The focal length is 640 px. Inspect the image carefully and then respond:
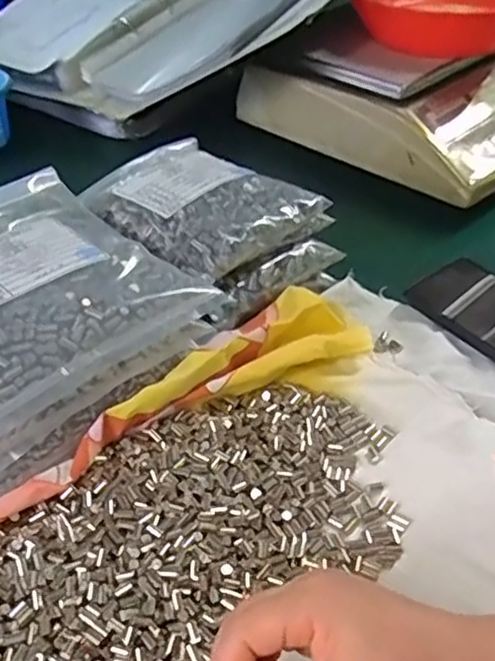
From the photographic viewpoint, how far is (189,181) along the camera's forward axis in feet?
1.731

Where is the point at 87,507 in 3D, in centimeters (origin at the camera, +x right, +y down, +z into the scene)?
(-10.1, 11.1, 38.7)

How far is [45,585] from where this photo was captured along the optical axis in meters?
0.341

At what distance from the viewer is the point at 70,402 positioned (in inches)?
16.12

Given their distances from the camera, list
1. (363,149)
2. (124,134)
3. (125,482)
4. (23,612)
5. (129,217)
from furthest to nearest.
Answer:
(124,134)
(363,149)
(129,217)
(125,482)
(23,612)

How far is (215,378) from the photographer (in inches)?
18.41

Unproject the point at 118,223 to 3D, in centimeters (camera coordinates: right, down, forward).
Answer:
(-10.2, -8.3, 51.8)

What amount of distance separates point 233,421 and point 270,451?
37 mm

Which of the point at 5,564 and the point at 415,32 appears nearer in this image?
the point at 5,564

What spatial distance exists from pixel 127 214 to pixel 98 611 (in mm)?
305

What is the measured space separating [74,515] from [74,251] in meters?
0.178

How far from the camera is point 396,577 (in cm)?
36.7

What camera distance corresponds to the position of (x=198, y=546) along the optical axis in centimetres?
36.5

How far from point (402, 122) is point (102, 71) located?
386 mm

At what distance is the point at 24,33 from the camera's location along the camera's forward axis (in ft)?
2.980

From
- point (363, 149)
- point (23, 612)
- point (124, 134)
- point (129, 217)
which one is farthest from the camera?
point (124, 134)

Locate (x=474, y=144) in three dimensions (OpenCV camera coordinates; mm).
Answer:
(227, -182, 680)

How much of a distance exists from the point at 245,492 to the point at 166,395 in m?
0.090

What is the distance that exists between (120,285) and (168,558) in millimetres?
182

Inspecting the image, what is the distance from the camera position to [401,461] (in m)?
0.428

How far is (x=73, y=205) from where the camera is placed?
0.524 meters

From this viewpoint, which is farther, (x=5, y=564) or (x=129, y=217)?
(x=129, y=217)

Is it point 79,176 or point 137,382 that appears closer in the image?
point 137,382
